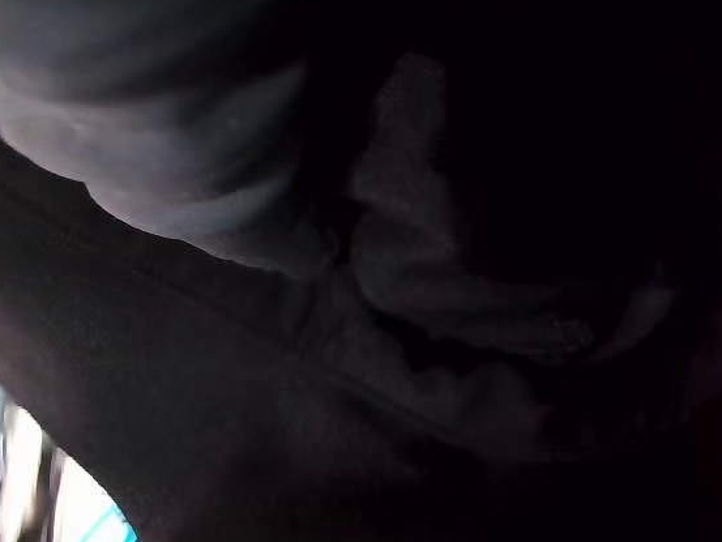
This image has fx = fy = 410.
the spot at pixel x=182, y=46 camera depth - 51 millimetres
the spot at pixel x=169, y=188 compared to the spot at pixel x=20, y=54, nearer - the spot at pixel x=20, y=54
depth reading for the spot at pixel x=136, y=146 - 62 millimetres
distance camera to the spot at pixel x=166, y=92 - 54 millimetres
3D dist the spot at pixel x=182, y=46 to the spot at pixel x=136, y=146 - 19 millimetres
